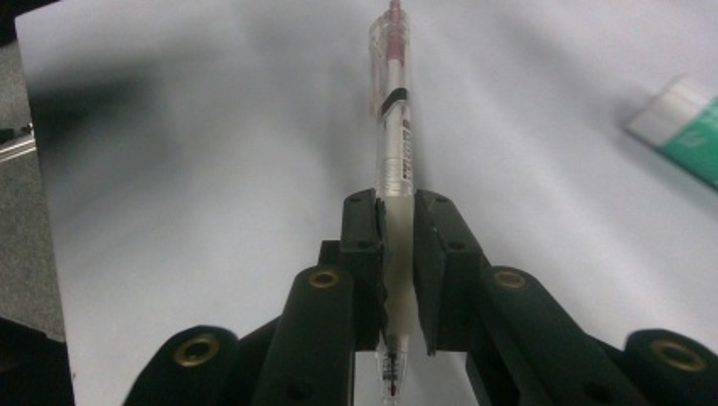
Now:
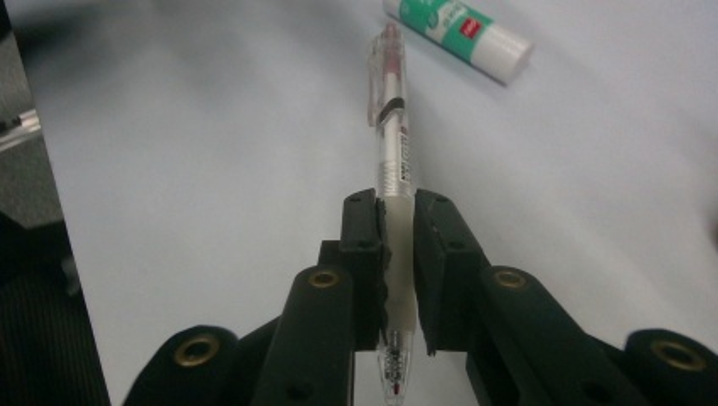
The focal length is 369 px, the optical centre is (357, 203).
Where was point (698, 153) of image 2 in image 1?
out of view
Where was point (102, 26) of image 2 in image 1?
[164, 107]
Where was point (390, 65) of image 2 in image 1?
moved
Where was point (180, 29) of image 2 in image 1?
[288, 125]
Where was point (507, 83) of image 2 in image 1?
out of view
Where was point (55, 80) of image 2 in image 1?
[86, 200]
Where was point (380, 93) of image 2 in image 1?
moved
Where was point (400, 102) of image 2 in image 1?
moved
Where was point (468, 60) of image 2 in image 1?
out of view
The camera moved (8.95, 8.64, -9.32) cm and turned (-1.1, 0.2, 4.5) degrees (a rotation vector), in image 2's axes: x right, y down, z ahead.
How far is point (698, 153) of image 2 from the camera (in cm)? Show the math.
Same point in image 1: out of view, so can't triangulate
Depth ≈ 19.4 cm
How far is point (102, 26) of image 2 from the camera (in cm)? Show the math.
Same point in image 1: (164, 107)
Lens distortion: small
Without the rotation = (164, 107) rotated by (1.1, -0.2, -4.5) degrees = (154, 115)
Disparity in y = 115 - 26 = 89 px
Pixels from centre = 115 - 203 = -88 px
Depth = (focal length * move down - pixels from centre * move ahead) / disparity = (369 * 8.64 - (-88) * (-9.32)) / 89 = (3188.16 - 820.16) / 89 = 2368 / 89 = 26.6 cm
